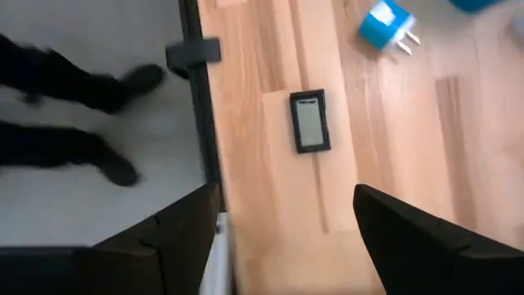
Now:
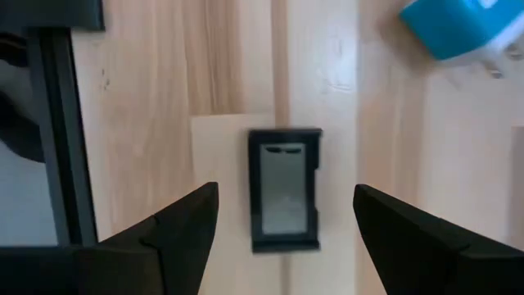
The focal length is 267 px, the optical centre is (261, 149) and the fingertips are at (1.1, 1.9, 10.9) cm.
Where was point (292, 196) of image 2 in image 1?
[314, 126]
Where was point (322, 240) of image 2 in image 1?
[332, 145]
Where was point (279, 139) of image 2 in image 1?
[304, 96]
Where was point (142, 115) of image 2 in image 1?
[239, 97]
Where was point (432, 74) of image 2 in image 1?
[380, 59]
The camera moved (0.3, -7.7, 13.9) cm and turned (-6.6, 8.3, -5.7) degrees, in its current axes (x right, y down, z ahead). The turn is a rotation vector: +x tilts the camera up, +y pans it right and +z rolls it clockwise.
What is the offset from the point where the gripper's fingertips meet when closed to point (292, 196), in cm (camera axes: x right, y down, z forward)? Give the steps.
Same point in image 1: (314, 126)
Lens distortion: small
Corrected for the turn = (314, 126) rotated by (6.6, -8.3, 5.7) degrees = (279, 99)
Disparity in y = 99 - 196 = -97 px
Pixels from centre = 99 - 149 = -50 px
Depth = (focal length × move down - pixels from centre × move ahead) / disparity = (267 × (-7.7) - (-50) × 13.9) / (-97) = (-2055.9 - (-695)) / (-97) = -1360.9 / (-97) = 14.0 cm
Right of the camera = (x - centre x) × depth / focal length = (292 - 261) × 14.0 / 267 = 1.6 cm
Down from the camera = (y - centre y) × depth / focal length = (196 - 149) × 14.0 / 267 = 2.5 cm
From the fingertips = (right, down, depth) - fingertips = (1.6, 2.5, 14.0) - (1.1, 1.9, 10.9) = (0.5, 0.6, 3.1) cm
Between the fingers? no
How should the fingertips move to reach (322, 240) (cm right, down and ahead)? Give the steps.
Same point in image 1: (332, 145)
Lens distortion: small
Corrected for the turn = (332, 145) rotated by (6.6, -8.3, 5.7) degrees = (294, 120)
Disparity in y = 120 - 240 = -120 px
Pixels from centre = 120 - 149 = -29 px
Depth = (focal length × move down - pixels from centre × move ahead) / disparity = (267 × (-7.7) - (-29) × 13.9) / (-120) = (-2055.9 - (-403.1)) / (-120) = -1652.8 / (-120) = 13.8 cm
Right of the camera = (x - centre x) × depth / focal length = (322 - 261) × 13.8 / 267 = 3.2 cm
Down from the camera = (y - centre y) × depth / focal length = (240 - 149) × 13.8 / 267 = 4.7 cm
From the fingertips = (right, down, depth) - fingertips = (3.2, 4.7, 13.8) - (1.1, 1.9, 10.9) = (2.1, 2.8, 2.9) cm
Between the fingers? no
